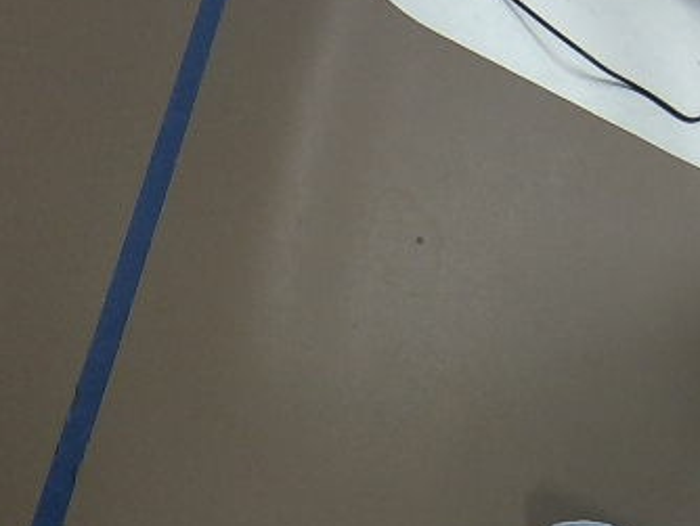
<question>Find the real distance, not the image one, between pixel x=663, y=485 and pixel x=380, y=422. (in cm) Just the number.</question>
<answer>15.4</answer>
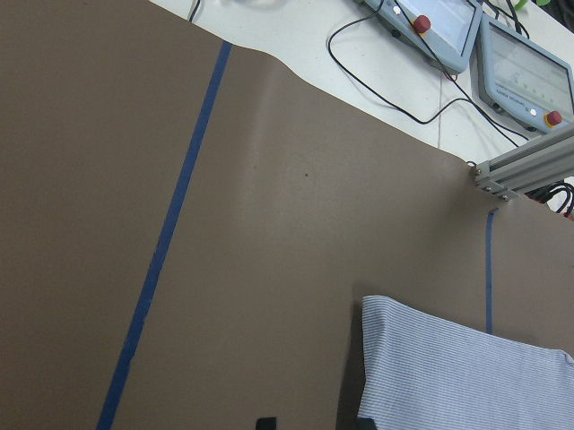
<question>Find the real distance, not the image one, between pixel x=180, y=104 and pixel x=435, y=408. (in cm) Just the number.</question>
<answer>40.0</answer>
